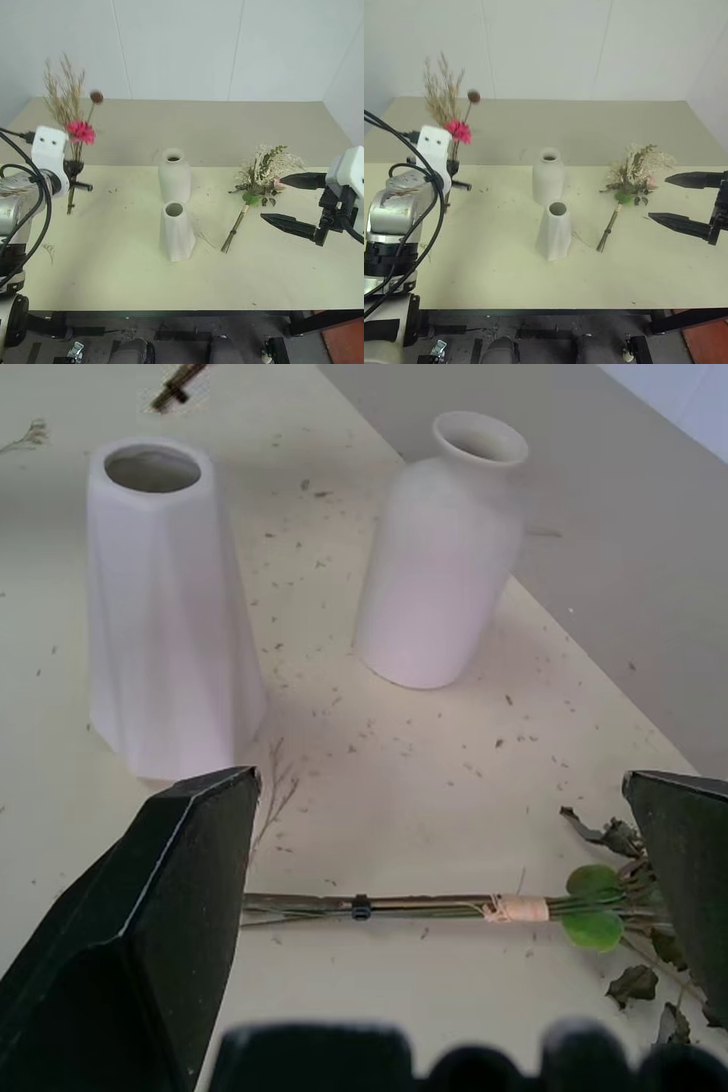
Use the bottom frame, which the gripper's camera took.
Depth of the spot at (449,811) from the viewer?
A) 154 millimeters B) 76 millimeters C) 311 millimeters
C) 311 millimeters
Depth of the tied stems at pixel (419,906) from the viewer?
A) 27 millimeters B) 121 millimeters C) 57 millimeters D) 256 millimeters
D) 256 millimeters
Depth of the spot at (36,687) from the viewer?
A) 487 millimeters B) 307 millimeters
B) 307 millimeters
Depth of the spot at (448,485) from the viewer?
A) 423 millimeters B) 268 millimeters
B) 268 millimeters
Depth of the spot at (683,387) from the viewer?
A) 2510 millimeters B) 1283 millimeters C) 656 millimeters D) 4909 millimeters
C) 656 millimeters
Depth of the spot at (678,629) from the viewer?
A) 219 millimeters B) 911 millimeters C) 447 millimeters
C) 447 millimeters
